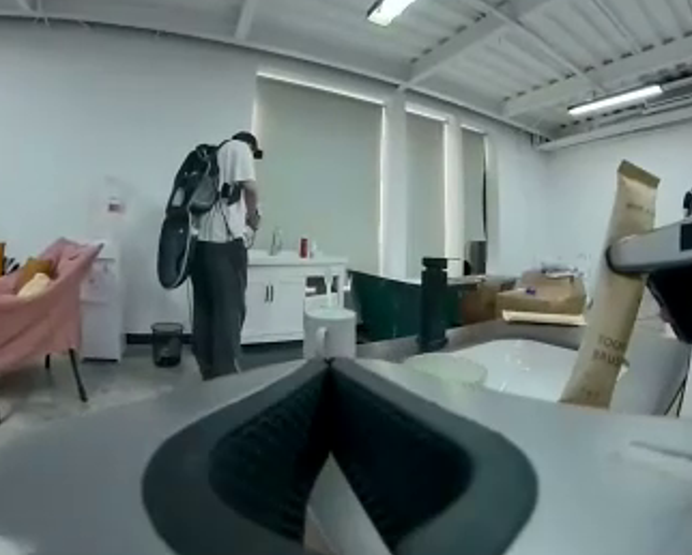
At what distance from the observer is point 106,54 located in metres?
1.97

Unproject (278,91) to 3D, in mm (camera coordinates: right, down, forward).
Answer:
(-685, -1848, 2842)

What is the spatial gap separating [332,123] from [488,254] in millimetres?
2970

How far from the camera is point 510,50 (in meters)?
2.65

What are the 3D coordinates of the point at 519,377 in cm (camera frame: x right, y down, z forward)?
(27.7, 17.0, 50.1)

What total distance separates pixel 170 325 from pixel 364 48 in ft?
10.52

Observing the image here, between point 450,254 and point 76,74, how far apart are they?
4.54 m

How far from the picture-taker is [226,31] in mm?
2231

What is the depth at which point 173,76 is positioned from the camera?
2304 millimetres

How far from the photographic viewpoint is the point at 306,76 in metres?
2.93

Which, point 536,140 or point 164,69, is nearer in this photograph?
point 164,69

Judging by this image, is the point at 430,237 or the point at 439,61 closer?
the point at 439,61

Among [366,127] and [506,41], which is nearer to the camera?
[506,41]

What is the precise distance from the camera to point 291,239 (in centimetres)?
314.1

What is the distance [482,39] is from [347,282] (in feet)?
8.42

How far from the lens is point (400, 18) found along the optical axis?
7.458ft

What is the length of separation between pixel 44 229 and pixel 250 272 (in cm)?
178.5

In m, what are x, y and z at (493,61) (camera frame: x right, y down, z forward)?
(1.694, -2.329, 2.912)

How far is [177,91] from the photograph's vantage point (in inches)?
92.65

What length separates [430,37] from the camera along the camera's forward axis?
8.435ft

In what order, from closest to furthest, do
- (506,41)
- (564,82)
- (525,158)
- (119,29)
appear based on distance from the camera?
(119,29) < (506,41) < (564,82) < (525,158)

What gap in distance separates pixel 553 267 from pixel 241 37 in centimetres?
385.3

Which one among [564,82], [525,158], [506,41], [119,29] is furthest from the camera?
[525,158]
